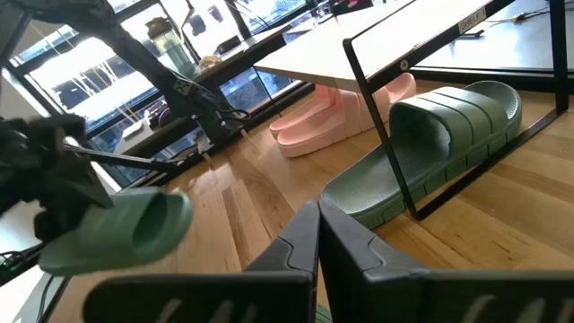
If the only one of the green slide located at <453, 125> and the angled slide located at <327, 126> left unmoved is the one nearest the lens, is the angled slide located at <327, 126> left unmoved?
no
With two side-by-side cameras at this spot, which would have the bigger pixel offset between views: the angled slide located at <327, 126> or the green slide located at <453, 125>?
the green slide
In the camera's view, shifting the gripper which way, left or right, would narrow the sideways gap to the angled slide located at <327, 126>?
right
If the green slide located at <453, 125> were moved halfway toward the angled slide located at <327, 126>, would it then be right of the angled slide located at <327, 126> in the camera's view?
yes
